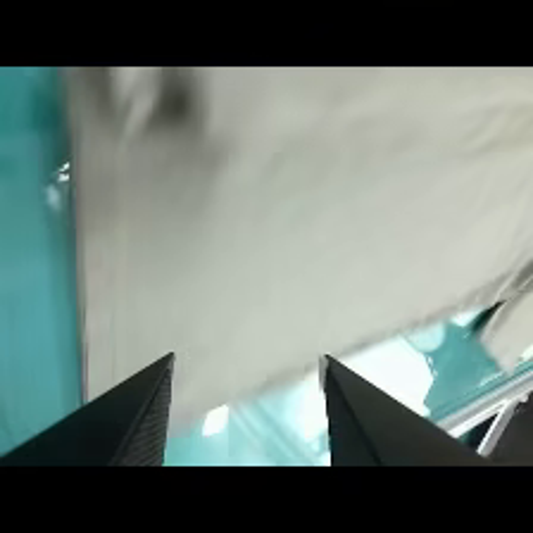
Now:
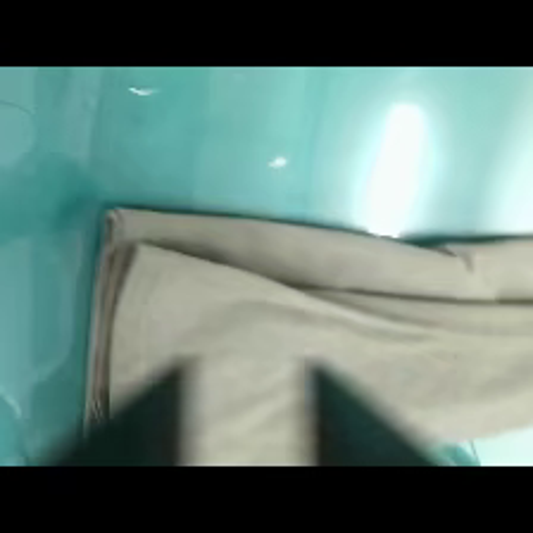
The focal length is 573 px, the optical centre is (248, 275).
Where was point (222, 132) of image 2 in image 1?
out of view
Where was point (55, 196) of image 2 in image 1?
out of view
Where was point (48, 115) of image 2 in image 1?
out of view
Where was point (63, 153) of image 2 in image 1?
out of view
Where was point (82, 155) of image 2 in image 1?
out of view
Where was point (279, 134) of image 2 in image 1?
out of view
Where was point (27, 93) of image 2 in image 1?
out of view
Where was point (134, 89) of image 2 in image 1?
out of view
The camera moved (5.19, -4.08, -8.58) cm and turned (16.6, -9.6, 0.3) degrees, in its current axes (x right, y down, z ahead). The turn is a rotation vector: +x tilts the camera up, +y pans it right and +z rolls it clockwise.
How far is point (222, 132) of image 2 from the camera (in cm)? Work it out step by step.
In image 1: out of view, so can't triangulate
Estimated depth ≈ 28.1 cm
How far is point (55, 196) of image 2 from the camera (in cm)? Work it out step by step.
In image 1: out of view, so can't triangulate
Estimated depth ≈ 25.6 cm
